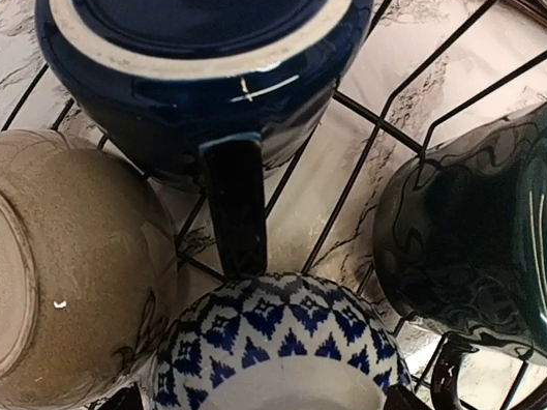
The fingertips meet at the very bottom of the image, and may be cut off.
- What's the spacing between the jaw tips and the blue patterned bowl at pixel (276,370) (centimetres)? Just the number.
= 1.7
